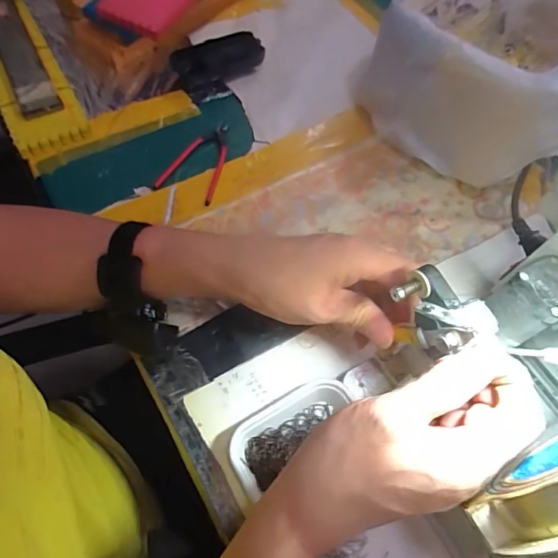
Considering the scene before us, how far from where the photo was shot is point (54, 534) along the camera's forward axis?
0.293 metres

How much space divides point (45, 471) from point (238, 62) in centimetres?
52.4

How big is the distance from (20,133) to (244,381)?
370mm

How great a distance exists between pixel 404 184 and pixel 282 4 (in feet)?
1.374

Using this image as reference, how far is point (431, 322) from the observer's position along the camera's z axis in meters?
0.282

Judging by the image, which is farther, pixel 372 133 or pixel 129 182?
pixel 372 133

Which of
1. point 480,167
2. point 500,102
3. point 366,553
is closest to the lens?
point 366,553

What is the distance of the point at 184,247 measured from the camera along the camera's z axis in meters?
0.334

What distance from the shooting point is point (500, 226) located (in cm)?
50.4

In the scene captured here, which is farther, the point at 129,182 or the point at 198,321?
the point at 129,182

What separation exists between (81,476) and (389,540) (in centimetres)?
24.6

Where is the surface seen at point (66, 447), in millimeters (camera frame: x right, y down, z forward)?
(-171, 136, 345)

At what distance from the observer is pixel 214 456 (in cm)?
35.0

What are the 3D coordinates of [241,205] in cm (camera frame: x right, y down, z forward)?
(-4.1, -7.9, 48.1)

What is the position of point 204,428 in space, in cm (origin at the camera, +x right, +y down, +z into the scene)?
(-6.2, 12.3, 36.1)

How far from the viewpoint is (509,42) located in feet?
2.142

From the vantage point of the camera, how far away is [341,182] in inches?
20.31

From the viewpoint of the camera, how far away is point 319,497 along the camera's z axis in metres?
0.221

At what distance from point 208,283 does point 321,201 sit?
217 millimetres

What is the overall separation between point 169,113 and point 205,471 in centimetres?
41.8

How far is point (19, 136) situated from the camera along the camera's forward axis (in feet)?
1.568

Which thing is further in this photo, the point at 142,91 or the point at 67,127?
the point at 142,91

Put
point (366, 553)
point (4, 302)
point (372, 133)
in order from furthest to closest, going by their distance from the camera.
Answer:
point (372, 133)
point (4, 302)
point (366, 553)
